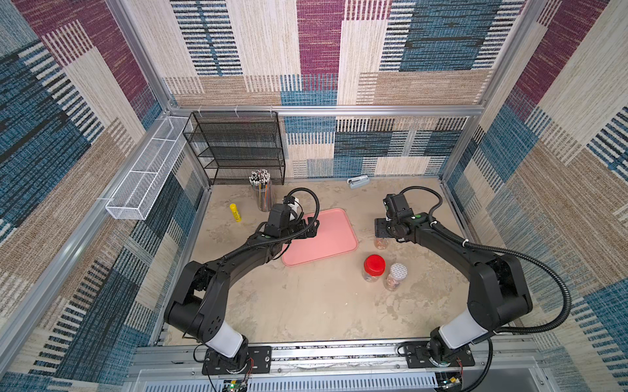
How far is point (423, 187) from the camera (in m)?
0.829
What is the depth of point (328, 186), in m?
1.212
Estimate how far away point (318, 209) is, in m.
0.714
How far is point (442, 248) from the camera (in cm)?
56.8
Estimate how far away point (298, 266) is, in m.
0.948
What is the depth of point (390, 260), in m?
0.963
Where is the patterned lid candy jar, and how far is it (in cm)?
(398, 271), 80.5 cm
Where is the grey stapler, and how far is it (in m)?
(358, 182), 1.189 m
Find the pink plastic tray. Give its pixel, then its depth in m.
(336, 229), 1.042 m
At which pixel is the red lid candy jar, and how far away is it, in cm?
(373, 269), 82.5 cm
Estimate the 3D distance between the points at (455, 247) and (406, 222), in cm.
14.8
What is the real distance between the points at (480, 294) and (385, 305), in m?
0.435
